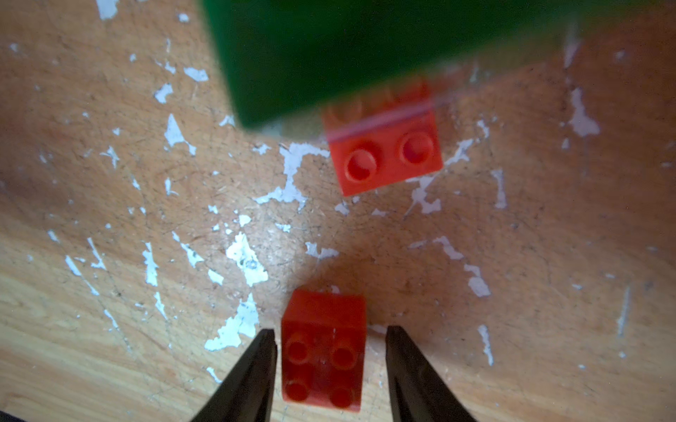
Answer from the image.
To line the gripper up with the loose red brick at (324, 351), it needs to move 0.3 cm to the left.
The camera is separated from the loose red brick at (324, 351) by 8.7 cm.
